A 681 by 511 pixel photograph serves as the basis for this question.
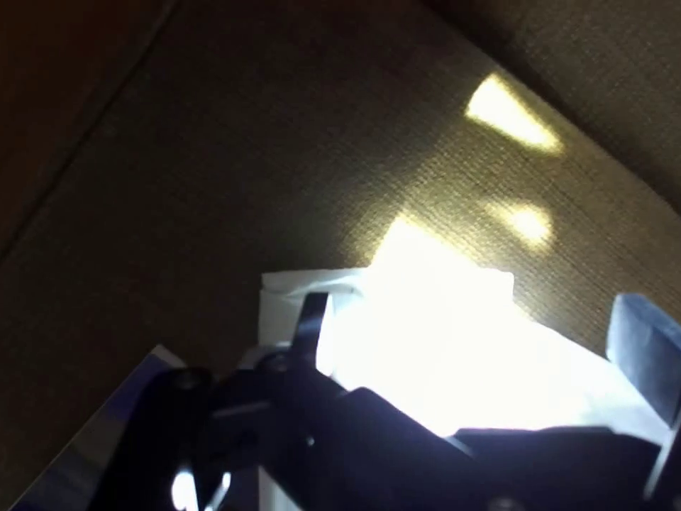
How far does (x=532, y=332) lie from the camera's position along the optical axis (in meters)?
0.34

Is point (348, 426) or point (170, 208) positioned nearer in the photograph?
point (348, 426)

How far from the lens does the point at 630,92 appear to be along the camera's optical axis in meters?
0.33

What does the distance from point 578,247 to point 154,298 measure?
0.28 metres

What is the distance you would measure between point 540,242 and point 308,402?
0.28 metres

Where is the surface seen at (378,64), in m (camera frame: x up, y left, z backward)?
(0.115, -0.023, -0.314)

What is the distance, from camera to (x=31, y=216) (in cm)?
33.6

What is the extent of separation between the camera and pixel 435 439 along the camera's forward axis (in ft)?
0.28

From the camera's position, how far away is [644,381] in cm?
13.7

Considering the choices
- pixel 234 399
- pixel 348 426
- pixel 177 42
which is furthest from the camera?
pixel 177 42

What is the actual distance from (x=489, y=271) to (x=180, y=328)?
0.673ft

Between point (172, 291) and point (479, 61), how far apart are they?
9.53 inches

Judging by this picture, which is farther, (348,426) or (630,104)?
(630,104)

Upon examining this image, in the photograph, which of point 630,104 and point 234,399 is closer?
point 234,399

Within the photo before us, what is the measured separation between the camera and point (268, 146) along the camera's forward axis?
0.32m

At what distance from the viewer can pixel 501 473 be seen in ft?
0.25

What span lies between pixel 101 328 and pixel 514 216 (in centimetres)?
27.8

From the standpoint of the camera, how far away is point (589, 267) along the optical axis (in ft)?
1.12

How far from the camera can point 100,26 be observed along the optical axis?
1.029 ft

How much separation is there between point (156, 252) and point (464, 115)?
212mm

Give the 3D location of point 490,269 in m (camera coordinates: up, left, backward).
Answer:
(-0.009, -0.099, -0.337)

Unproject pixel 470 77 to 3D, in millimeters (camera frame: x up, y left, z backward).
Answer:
(111, -81, -319)

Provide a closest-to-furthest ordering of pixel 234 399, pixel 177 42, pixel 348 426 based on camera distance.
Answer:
pixel 348 426
pixel 234 399
pixel 177 42
